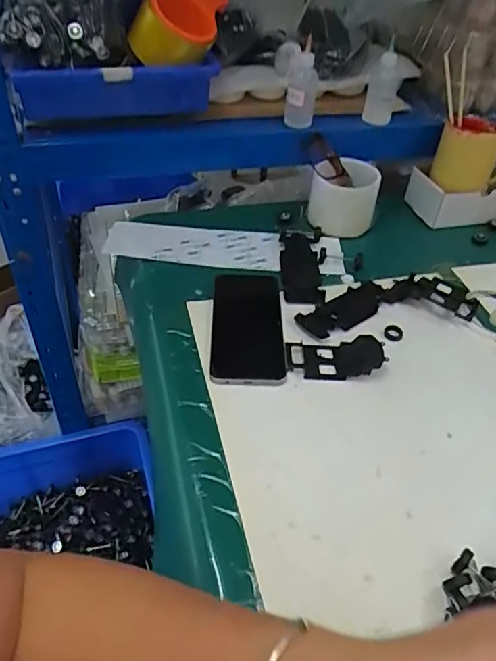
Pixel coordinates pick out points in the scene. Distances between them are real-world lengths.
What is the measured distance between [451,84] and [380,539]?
1.938 ft

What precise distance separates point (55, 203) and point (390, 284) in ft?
1.701

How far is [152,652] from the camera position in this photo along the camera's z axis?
0.267 metres

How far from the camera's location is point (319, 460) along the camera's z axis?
449mm

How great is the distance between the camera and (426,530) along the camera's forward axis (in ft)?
1.340

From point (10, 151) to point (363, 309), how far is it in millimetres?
456

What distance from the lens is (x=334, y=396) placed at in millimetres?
501

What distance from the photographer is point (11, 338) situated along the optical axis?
1220mm

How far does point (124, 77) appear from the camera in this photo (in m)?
0.595

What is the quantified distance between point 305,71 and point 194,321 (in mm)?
349

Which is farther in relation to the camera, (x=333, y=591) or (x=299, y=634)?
(x=333, y=591)

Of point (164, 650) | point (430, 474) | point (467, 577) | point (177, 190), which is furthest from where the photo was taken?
point (177, 190)

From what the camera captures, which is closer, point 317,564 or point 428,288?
point 317,564

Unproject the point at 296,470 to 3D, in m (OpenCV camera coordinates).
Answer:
(0.041, 0.117, 0.440)

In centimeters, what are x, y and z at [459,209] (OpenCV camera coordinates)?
(28.9, -16.5, 71.6)

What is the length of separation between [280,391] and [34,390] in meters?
0.860

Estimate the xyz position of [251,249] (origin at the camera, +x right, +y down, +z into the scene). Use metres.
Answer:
(0.005, -0.103, 0.670)

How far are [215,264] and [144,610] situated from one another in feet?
1.418

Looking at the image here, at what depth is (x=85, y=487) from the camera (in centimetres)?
101.9

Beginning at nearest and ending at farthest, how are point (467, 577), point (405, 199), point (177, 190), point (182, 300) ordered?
point (467, 577), point (182, 300), point (405, 199), point (177, 190)

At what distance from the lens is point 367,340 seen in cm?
53.5

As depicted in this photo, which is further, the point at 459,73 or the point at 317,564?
the point at 459,73

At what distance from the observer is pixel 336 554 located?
1.272ft
